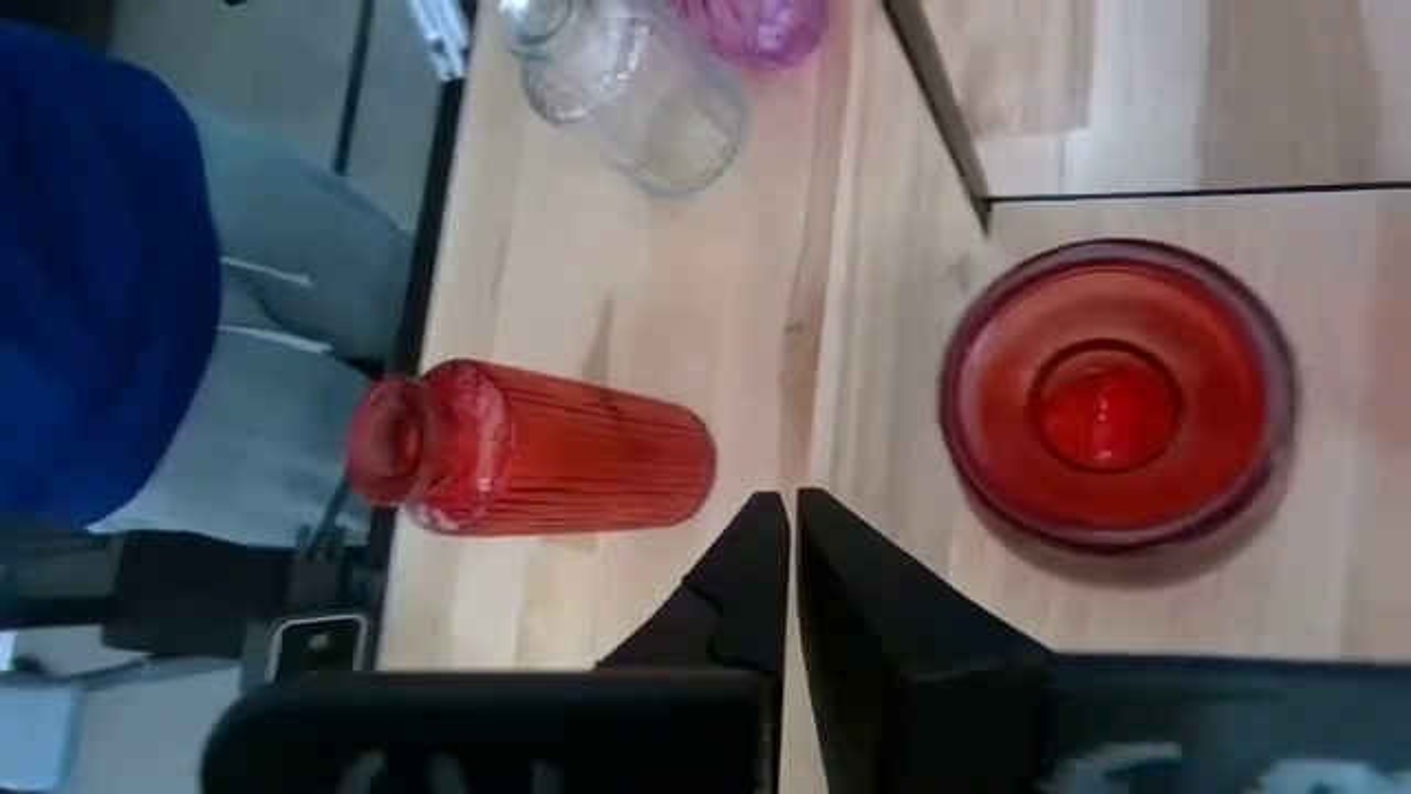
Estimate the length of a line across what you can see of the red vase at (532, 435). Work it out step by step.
Real size ~ 4.8 cm
Edge pixels: (526, 531), (537, 375)
Apparent size = sqrt((537 - 526)**2 + (531 - 375)**2) = 156 px
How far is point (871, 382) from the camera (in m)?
0.264
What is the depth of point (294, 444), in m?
0.666
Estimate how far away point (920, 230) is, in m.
0.263
